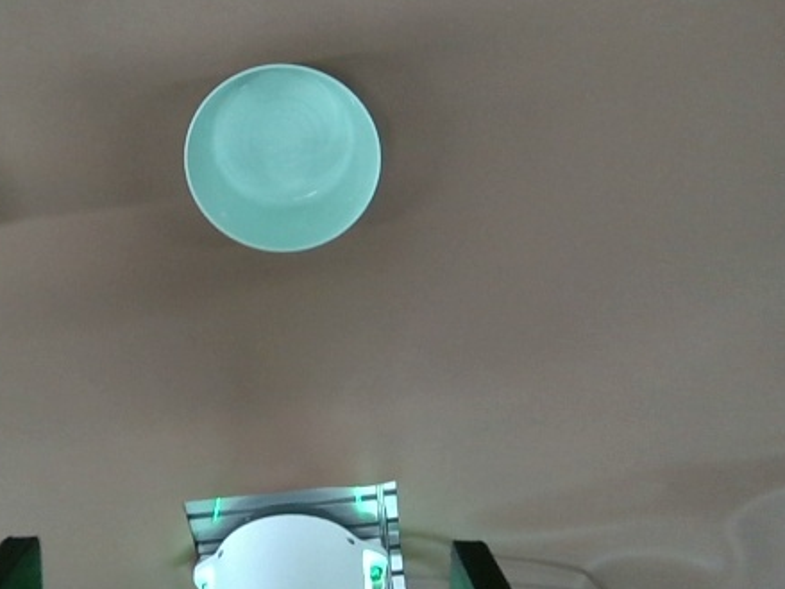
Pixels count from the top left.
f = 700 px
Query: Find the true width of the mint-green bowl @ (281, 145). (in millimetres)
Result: Something like 123 millimetres.
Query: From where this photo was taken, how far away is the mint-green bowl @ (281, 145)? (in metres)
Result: That's 0.462 metres.
